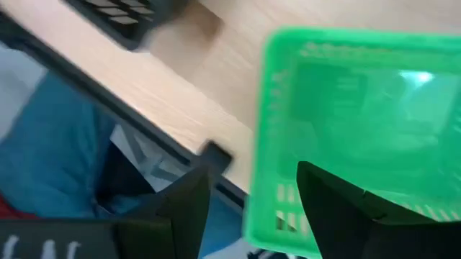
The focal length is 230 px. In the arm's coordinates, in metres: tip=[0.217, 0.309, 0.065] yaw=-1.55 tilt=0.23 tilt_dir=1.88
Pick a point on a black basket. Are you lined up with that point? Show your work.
Black basket: at (125, 18)
Where the gripper would land: (266, 120)
Error right in the image ≈ -0.074 m
Error up in the image ≈ 0.066 m
Image right, in the arm's axes = (cos(yaw), sin(yaw)) = (cos(-1.55), sin(-1.55)) = (0.021, -1.000)
Image up, in the arm's axes = (-sin(yaw), cos(yaw)) = (1.000, 0.021)
Move = error right × image right + error up × image up = -0.074 × (0.021, -1.000) + 0.066 × (1.000, 0.021) = (0.064, 0.075) m
Target = tip + move = (0.217, 0.309) + (0.064, 0.075) = (0.281, 0.384) m
Length of the move = √(0.064² + 0.075²) = 0.099 m
Lined up (within 0.02 m)? 0.099 ≥ 0.02, so no
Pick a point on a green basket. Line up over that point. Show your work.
Green basket: at (361, 103)
Where the gripper would land: (266, 120)
Error right in the image ≈ 0.060 m
Error up in the image ≈ 0.016 m
Image right, in the arm's axes = (cos(yaw), sin(yaw)) = (cos(-1.55), sin(-1.55)) = (0.021, -1.000)
Image up, in the arm's axes = (-sin(yaw), cos(yaw)) = (1.000, 0.021)
Move = error right × image right + error up × image up = 0.060 × (0.021, -1.000) + 0.016 × (1.000, 0.021) = (0.017, -0.060) m
Target = tip + move = (0.217, 0.309) + (0.017, -0.060) = (0.234, 0.249) m
Length of the move = √(0.017² + (-0.060)²) = 0.062 m
Lined up before moving (within 0.02 m)? 0.062 ≥ 0.02, so no
